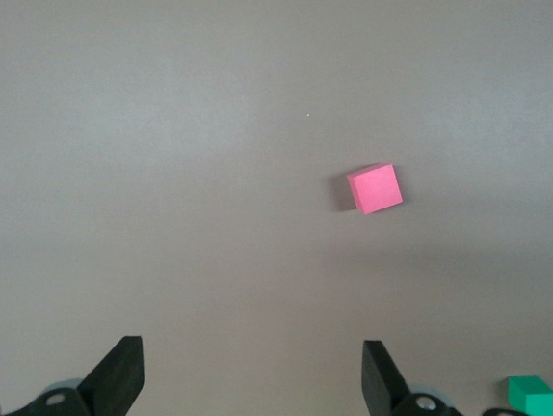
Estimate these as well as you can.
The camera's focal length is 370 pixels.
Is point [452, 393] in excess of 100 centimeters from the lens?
No.

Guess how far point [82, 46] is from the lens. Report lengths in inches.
23.4

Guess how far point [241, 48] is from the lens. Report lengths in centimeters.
58.6

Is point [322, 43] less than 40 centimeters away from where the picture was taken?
No.

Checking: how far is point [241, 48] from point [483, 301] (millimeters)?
576

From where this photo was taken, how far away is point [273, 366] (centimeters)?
65.9

